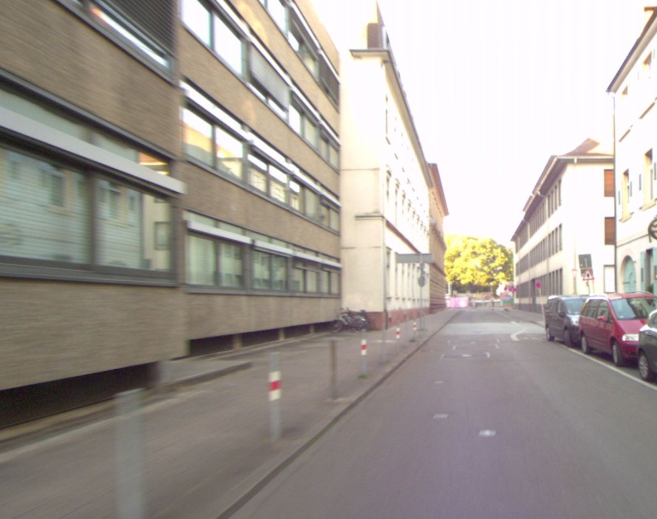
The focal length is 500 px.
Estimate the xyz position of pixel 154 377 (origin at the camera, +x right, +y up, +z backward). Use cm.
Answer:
(-248, -185, -859)

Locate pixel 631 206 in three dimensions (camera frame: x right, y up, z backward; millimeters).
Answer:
(12879, 2426, -18929)

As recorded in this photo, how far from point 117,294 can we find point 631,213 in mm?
19393

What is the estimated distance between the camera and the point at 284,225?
1866cm

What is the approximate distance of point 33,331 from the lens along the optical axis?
20.4 ft

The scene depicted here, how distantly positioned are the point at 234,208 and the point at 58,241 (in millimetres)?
10980

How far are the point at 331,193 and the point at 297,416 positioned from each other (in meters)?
17.8

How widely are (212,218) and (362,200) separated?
12809 mm

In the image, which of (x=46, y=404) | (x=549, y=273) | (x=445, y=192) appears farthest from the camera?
(x=445, y=192)

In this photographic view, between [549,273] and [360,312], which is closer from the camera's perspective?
[360,312]

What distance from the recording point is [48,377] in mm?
6333

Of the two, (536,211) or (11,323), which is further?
(536,211)

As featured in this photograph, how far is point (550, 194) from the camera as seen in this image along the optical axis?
135ft

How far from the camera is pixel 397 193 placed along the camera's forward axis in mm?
31348

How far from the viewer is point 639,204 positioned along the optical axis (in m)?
17.8

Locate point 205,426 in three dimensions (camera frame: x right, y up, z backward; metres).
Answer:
(-1.50, -2.22, -7.13)

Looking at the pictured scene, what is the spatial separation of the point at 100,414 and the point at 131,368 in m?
0.70

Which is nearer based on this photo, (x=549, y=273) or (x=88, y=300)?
(x=88, y=300)

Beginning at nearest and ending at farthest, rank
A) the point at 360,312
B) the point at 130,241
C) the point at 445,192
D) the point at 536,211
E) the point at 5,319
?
the point at 5,319
the point at 360,312
the point at 130,241
the point at 536,211
the point at 445,192

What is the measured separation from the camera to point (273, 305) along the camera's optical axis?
1744 centimetres

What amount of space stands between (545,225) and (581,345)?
33.4 meters

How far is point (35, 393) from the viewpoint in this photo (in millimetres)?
6157

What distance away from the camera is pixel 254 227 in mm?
16354
